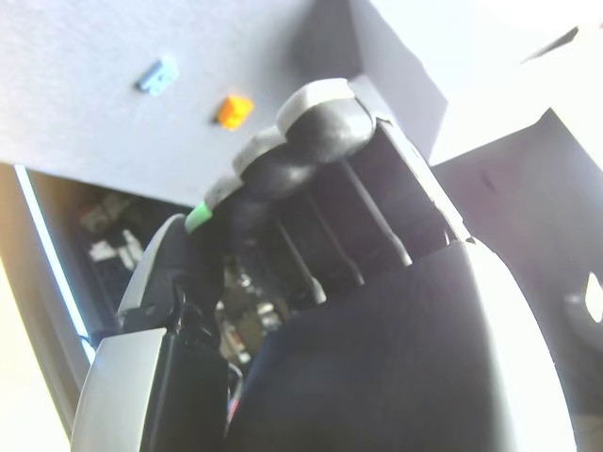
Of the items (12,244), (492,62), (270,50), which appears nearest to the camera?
(492,62)

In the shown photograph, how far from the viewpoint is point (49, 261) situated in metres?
0.494

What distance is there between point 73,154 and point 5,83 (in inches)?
3.86

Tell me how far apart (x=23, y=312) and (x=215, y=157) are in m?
0.347

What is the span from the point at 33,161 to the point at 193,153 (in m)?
0.164

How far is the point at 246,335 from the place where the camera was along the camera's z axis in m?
2.395

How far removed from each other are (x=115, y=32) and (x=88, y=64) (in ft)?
0.118

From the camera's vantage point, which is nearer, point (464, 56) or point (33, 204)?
point (464, 56)

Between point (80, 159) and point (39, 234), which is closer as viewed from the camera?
point (80, 159)

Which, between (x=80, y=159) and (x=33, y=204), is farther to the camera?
(x=33, y=204)

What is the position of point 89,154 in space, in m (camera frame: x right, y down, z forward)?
(-0.245, -0.090, 0.324)

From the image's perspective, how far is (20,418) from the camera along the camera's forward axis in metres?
0.365

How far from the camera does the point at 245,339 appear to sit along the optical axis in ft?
7.848

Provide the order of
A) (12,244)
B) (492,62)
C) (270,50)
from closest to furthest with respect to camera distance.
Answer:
(492,62) → (270,50) → (12,244)

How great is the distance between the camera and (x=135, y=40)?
0.245m

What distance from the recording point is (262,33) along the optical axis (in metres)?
0.300

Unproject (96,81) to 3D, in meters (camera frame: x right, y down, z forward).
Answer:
(-0.192, -0.135, 0.259)

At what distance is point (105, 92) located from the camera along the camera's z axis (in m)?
0.272

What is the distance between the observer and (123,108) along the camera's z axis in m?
0.296

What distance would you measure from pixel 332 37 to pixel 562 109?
40.6cm

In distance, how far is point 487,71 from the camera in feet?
0.767

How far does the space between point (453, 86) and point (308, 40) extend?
0.181 meters

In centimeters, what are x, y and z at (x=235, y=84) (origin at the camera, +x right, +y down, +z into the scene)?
(-9.6, -17.1, 34.0)
